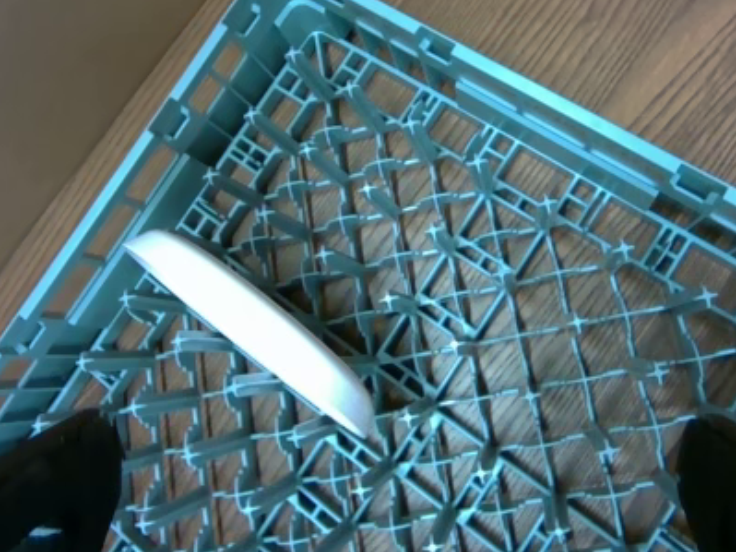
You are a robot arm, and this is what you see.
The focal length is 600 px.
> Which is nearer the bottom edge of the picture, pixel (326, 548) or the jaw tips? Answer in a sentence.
Pixel (326, 548) is closer to the bottom edge than the jaw tips.
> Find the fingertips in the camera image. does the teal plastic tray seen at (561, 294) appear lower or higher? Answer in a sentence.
In the camera image, the teal plastic tray seen at (561, 294) appears higher than the fingertips.
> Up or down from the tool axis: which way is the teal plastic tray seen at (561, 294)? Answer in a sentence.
In the end effector's frame, the vertical direction toward the teal plastic tray seen at (561, 294) is down.
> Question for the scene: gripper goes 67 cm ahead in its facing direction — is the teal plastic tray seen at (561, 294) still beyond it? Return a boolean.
False
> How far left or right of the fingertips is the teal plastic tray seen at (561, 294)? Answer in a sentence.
The left-right offset of the teal plastic tray seen at (561, 294) with respect to the end effector is 4.6 in right.
